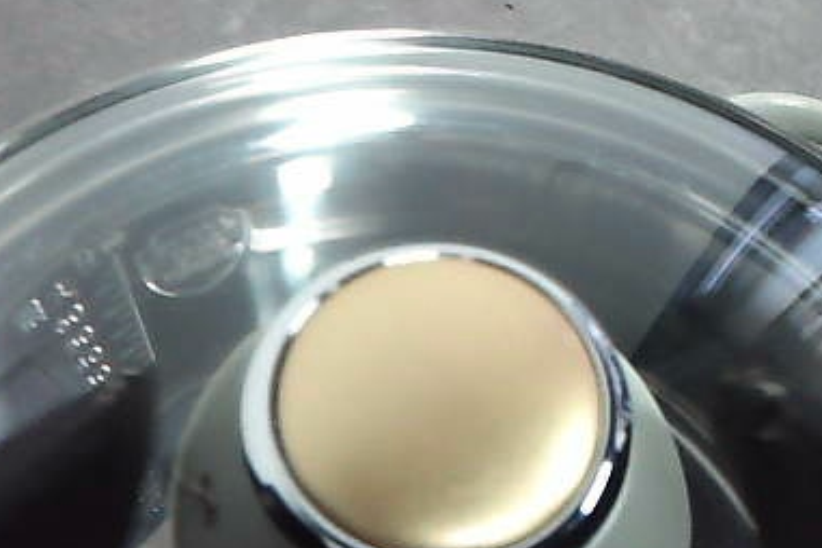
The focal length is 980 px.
(1) please estimate depth for the lid at <113, 247>
Answer in centimetres.
Solution: ~20.8 cm
(2) What side-to-side motion aligns the claw with the lid at <113, 247>, in centimetres?
Solution: 6.9 cm to the left
